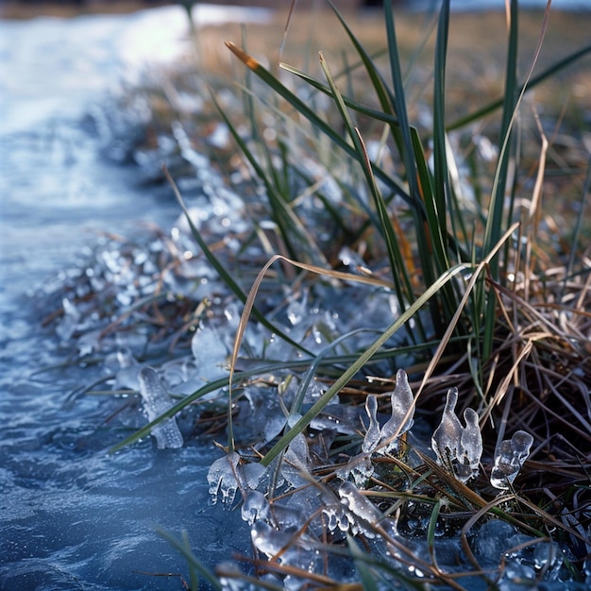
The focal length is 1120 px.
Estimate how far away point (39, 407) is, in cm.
72.9
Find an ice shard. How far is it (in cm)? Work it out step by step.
Location: (458, 440)
Edge pixels: (451, 388), (464, 481)
Size in the image = √((464 - 451)² + (481 - 388)²) = 94 px
Actual size ≈ 4.9 cm
Distance = focal length · actual size / size in the image = 1120 · 4.9 / 94 = 58.4 cm
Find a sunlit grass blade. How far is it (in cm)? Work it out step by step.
Location: (225, 272)
Edge pixels: (164, 168), (310, 355)
Size in the image = √((310 - 164)² + (355 - 168)²) = 237 px
Actual size ≈ 14.0 cm
Distance = focal length · actual size / size in the image = 1120 · 14.0 / 237 = 66.2 cm
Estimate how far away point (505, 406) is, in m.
0.645
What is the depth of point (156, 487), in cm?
63.6
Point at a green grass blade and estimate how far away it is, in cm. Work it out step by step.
Location: (359, 364)
Edge pixels: (261, 463), (459, 264)
Size in the image = √((459 - 261)² + (463 - 264)²) = 281 px
Actual size ≈ 14.3 cm
Distance = focal length · actual size / size in the image = 1120 · 14.3 / 281 = 57.0 cm
